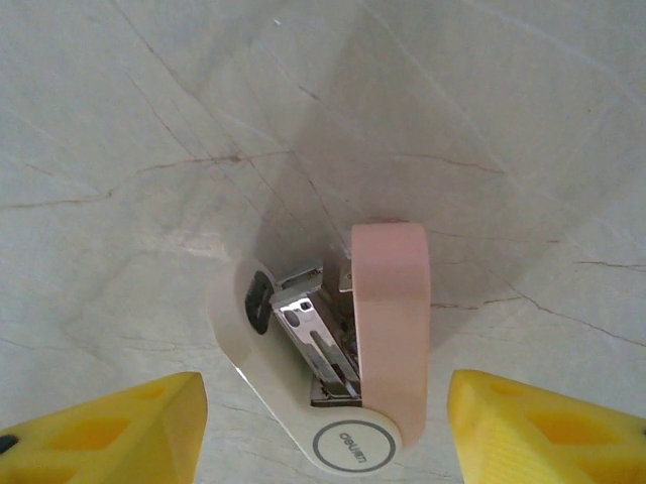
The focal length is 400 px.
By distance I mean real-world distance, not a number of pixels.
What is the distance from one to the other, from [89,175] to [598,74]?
0.117 meters

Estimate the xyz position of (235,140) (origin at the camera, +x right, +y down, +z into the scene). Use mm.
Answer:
(-19, -24, 92)

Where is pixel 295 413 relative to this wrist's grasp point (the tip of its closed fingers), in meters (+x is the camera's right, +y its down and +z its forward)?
(-0.007, 0.006, 0.002)

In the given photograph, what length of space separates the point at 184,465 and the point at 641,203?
0.379ft

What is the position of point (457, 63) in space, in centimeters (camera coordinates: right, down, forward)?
(2.8, -3.6, 7.9)

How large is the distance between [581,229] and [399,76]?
0.057 metres

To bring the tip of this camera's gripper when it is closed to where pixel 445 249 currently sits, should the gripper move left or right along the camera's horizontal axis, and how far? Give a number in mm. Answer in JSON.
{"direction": "right", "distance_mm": 31}

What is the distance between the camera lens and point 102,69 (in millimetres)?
87

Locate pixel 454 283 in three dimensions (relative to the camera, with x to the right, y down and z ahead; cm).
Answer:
(3.6, 1.1, 10.5)

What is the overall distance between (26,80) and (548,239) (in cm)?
12.9

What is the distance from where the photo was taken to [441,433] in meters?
0.135

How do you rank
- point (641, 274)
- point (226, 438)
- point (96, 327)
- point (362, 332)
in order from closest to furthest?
1. point (362, 332)
2. point (641, 274)
3. point (96, 327)
4. point (226, 438)

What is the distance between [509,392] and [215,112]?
0.280ft

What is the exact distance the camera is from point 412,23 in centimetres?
7.7

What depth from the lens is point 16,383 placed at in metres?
0.146

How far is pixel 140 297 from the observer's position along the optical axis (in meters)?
0.119

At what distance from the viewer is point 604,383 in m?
0.117

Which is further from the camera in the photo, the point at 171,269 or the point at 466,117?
the point at 171,269

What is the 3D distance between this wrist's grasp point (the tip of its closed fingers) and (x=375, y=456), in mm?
24

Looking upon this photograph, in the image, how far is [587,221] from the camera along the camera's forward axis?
9.3cm

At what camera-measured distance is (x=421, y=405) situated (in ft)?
0.294

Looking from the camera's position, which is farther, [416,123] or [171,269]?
[171,269]

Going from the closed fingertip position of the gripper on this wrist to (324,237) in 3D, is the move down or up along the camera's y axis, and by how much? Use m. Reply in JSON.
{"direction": "up", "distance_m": 0.037}

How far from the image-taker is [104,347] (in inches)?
5.17

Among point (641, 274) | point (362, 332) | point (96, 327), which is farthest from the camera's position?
point (96, 327)

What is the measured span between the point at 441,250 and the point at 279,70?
5.8cm

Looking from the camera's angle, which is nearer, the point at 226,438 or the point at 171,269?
the point at 171,269
